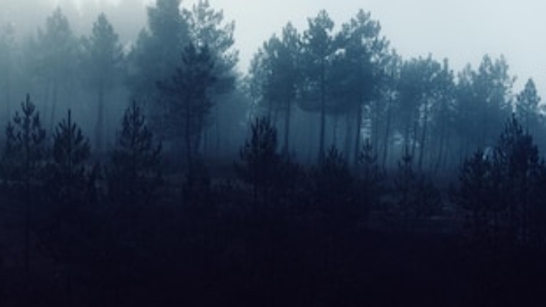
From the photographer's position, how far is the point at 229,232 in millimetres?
33990

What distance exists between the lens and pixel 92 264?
75.6 feet

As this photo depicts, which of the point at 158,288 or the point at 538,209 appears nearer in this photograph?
the point at 158,288

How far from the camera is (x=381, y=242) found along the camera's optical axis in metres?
36.7

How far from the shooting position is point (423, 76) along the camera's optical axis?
7555cm

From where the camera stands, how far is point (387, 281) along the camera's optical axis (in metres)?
31.5

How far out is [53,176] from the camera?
25.6m

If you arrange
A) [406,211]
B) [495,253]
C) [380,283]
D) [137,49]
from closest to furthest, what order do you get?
[495,253] → [380,283] → [406,211] → [137,49]

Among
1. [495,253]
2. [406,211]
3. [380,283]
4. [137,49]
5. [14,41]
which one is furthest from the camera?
[14,41]

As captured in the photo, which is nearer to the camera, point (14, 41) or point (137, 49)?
point (137, 49)

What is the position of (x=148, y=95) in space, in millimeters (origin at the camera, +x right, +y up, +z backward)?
(-9696, 4502, -51501)

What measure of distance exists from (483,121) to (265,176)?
49103 millimetres

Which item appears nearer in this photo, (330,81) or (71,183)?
(71,183)

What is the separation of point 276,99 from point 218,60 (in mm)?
9332

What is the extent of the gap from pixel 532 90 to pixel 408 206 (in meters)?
42.9

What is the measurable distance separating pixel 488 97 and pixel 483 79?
204 centimetres

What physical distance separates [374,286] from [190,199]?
28.7 feet

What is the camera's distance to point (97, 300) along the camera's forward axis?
983 inches

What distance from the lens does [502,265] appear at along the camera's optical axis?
23.5 meters

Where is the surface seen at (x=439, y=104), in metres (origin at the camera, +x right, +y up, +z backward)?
(18.76, 5.62, -77.89)

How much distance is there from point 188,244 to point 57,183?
6283 mm

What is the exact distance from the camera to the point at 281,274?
2835 centimetres

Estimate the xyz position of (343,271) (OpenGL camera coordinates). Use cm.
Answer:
(285, -483, -2817)
